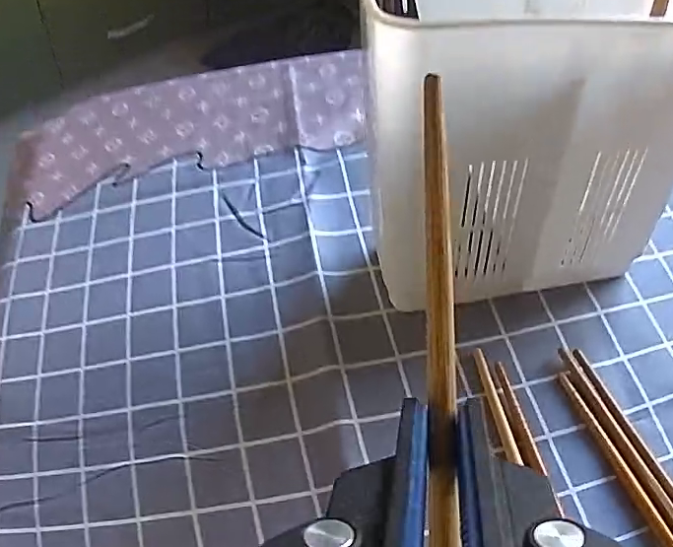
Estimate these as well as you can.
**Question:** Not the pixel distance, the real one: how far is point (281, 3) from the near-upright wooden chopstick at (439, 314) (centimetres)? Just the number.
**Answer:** 189.0

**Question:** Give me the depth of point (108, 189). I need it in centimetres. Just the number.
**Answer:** 37.0

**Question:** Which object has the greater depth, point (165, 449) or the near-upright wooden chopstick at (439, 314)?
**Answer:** point (165, 449)

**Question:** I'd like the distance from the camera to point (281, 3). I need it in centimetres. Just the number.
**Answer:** 179.5

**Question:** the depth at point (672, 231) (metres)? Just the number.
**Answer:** 0.316

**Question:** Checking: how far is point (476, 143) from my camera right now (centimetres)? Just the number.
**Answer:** 20.9

